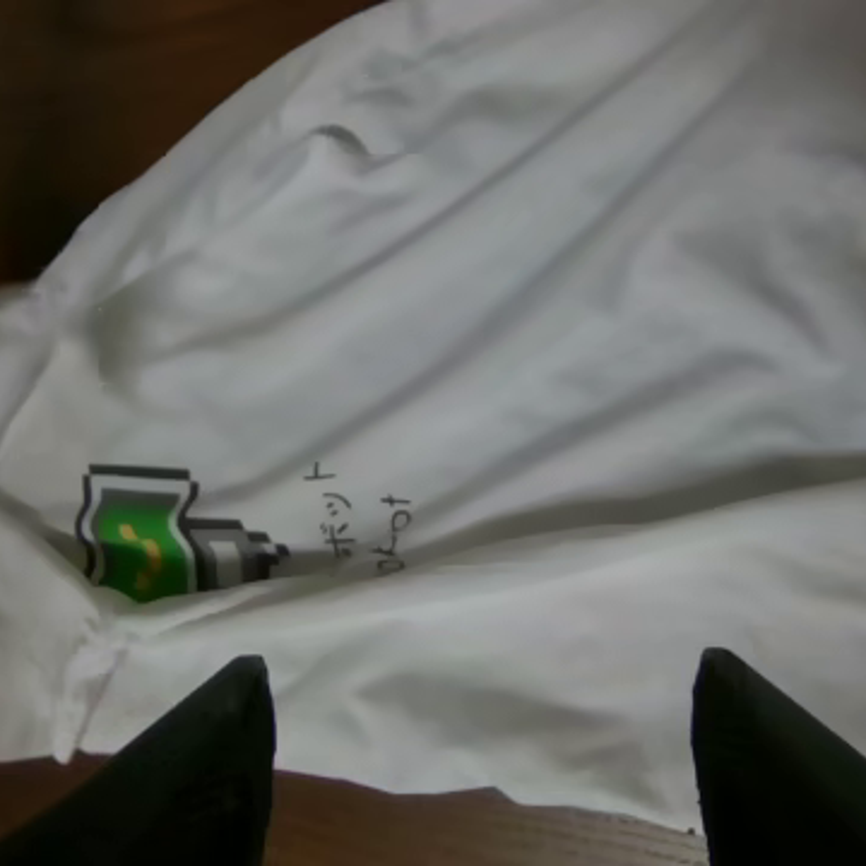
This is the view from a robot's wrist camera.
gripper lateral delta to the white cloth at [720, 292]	8 cm right
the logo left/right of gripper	left
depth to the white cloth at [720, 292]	25 cm
